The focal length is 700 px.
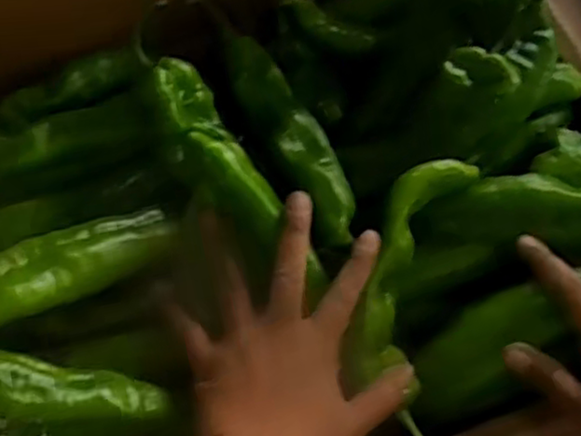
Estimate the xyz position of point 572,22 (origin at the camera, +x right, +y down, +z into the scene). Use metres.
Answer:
(0.235, -0.163, 0.584)

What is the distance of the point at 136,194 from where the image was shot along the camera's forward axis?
0.47 m

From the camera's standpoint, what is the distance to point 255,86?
48.1 cm

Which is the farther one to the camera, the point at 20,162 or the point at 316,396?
the point at 20,162

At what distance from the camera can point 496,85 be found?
0.45m

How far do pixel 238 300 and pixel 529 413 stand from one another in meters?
0.20

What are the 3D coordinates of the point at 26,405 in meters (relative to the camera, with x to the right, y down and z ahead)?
(-0.138, 0.098, 0.365)

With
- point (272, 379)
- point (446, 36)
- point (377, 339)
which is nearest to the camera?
point (272, 379)

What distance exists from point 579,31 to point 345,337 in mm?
352

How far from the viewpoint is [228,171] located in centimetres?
40.0

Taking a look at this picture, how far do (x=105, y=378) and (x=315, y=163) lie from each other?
0.612 ft

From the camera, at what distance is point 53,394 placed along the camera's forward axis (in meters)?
0.37

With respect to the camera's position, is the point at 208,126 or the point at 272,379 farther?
the point at 208,126

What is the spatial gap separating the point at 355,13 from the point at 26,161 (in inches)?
10.32

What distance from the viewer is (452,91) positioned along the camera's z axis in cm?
44.7

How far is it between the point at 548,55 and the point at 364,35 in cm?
13.2

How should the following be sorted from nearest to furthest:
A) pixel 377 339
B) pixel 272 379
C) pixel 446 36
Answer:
pixel 272 379, pixel 377 339, pixel 446 36

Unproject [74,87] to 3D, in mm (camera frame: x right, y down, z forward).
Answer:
(-155, -94, 498)

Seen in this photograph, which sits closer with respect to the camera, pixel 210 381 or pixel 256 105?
pixel 210 381

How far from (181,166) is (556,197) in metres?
0.24

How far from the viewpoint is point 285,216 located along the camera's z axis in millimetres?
413

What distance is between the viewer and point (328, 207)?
0.45m

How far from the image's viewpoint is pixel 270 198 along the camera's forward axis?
418 millimetres
